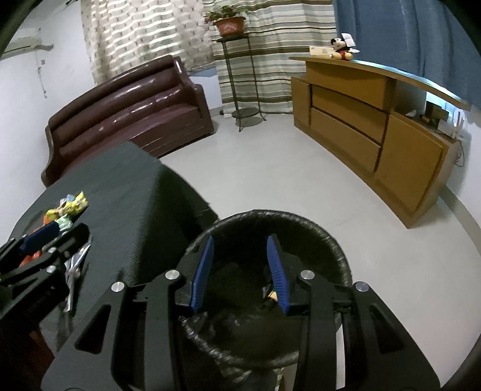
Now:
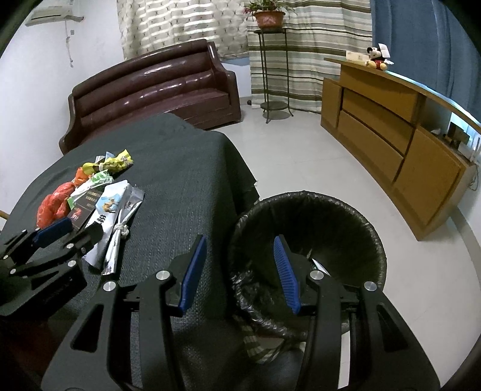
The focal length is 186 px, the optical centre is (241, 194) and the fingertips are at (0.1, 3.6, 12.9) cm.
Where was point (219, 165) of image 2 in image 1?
[152, 200]
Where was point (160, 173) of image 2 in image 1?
[106, 213]
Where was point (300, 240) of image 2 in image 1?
[263, 257]
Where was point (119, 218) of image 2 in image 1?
[72, 263]
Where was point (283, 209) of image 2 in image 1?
[235, 231]
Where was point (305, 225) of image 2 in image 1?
[264, 243]
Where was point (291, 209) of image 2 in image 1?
[244, 230]
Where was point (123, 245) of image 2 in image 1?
[77, 285]
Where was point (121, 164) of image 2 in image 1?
[77, 207]
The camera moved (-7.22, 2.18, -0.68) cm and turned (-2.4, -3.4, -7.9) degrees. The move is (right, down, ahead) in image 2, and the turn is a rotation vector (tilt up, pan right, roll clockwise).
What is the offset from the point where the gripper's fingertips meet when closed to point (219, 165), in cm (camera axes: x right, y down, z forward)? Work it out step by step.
Same point in image 1: (152, 200)
Lens distortion: too large to triangulate
Estimated depth ≈ 22.7 cm
Right of the camera = (x - centre x) * depth / focal length = (219 - 241) * 22.7 / 186 = -2.7 cm
Down from the camera = (y - centre y) * depth / focal length = (165 - 194) * 22.7 / 186 = -3.5 cm
Offset = (right, down, depth) - fingertips = (-2.7, -3.5, 22.7) - (0.1, 3.6, 12.9) = (-2.8, -7.1, 9.8) cm
If I closed now, would that point be between the fingertips? no
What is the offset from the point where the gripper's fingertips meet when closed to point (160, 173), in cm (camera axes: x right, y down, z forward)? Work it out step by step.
Same point in image 1: (106, 213)
Lens distortion: too large to triangulate
Estimated depth ≈ 22.7 cm
Right of the camera ≈ -10.7 cm
Down from the camera ≈ -2.8 cm
Offset = (right, down, depth) - fingertips = (-10.7, -2.8, 22.7) - (0.1, 3.6, 12.9) = (-10.8, -6.4, 9.8) cm
If I closed now, would that point be between the fingertips? no
